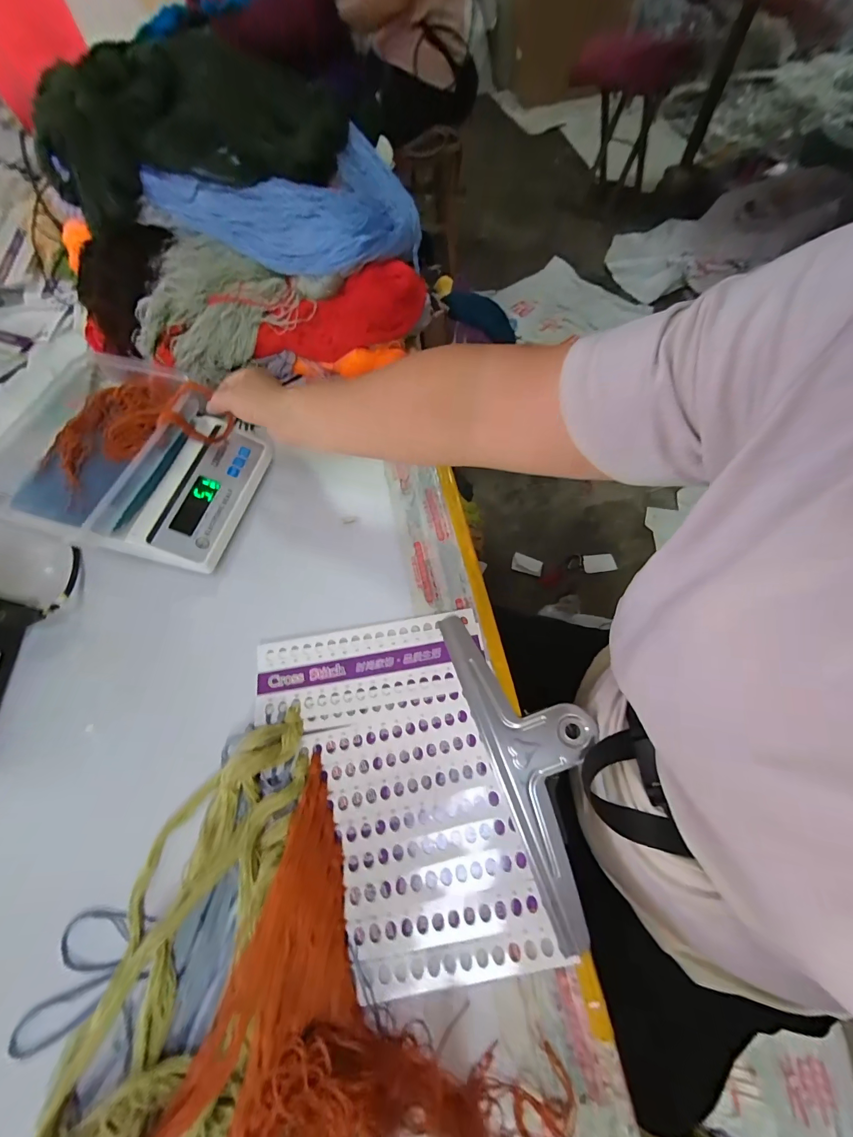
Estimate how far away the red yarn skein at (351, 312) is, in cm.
56.0
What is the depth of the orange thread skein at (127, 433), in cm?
46.1
